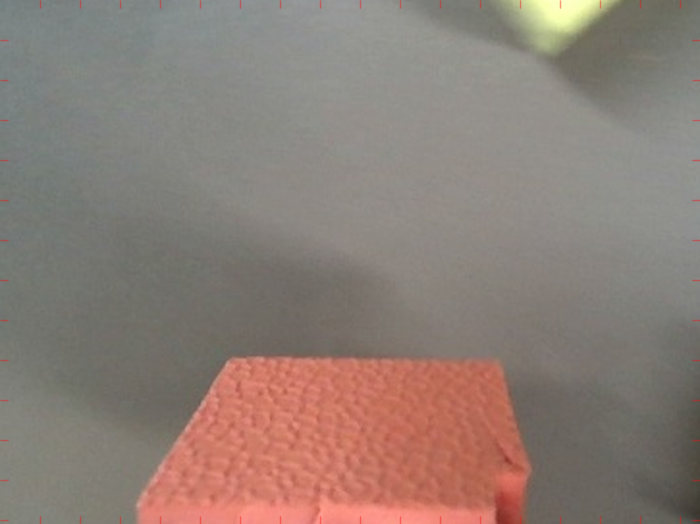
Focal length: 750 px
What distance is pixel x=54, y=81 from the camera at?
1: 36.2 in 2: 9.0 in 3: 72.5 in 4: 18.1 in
2: 9.0 in
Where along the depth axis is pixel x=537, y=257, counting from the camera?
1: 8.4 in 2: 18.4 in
1: 8.4 in
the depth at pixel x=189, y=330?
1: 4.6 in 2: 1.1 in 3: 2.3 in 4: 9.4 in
4: 9.4 in
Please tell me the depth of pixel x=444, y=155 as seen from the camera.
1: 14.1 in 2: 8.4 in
2: 8.4 in
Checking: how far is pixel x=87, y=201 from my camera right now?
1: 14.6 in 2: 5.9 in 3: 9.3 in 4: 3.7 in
3: 9.3 in
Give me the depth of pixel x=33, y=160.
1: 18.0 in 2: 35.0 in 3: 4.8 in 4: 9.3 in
4: 9.3 in
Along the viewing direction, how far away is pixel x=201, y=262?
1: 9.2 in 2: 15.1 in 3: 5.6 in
1: 9.2 in
